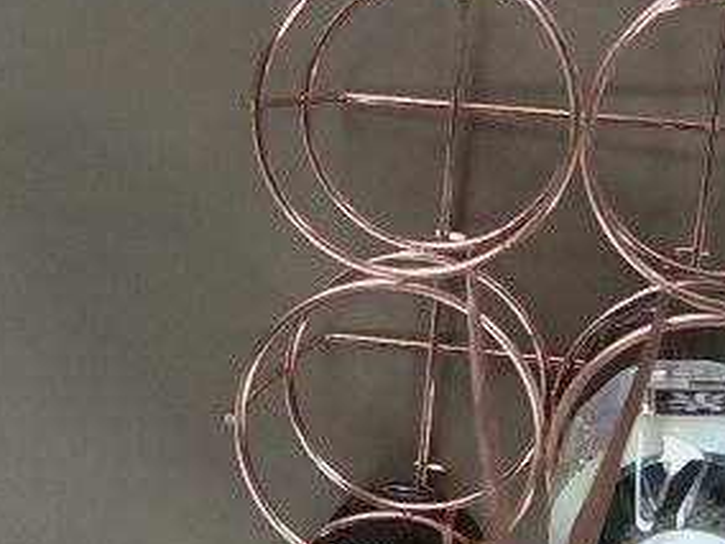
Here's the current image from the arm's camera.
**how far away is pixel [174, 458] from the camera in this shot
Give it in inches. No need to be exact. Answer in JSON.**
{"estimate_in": 18}

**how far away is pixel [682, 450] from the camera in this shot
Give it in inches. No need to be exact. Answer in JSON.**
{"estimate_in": 11}

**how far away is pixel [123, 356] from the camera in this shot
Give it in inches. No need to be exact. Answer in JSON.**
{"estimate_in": 18}

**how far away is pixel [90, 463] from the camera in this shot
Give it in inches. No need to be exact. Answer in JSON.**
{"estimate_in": 18}

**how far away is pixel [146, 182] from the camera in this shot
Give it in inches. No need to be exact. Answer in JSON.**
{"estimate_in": 17}

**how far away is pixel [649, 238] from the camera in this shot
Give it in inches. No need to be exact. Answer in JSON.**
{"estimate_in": 17}

